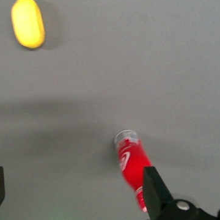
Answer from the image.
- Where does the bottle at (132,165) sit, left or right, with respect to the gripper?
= right
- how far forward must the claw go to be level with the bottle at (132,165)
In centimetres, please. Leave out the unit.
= 19.9
